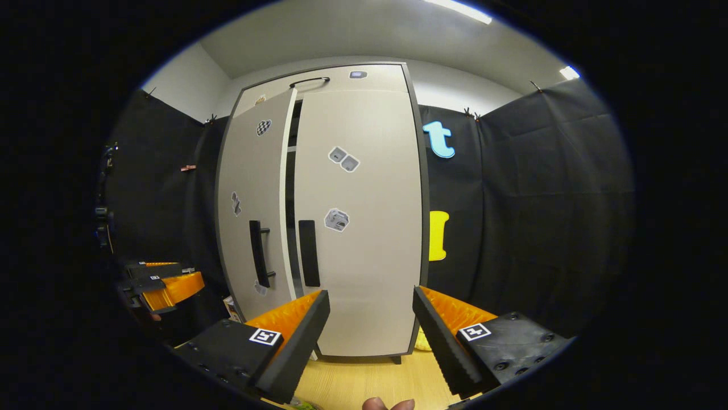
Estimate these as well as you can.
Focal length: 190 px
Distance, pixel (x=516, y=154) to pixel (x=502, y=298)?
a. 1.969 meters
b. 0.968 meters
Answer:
b.
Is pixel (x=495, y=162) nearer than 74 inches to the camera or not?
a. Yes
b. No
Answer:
a.
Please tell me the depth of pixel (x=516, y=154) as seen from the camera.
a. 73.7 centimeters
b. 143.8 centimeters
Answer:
a.
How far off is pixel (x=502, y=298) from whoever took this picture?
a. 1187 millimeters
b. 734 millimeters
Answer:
b.
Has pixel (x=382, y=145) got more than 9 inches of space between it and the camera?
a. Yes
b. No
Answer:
a.
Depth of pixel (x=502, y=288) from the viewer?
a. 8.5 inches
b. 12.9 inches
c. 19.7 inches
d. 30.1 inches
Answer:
d.
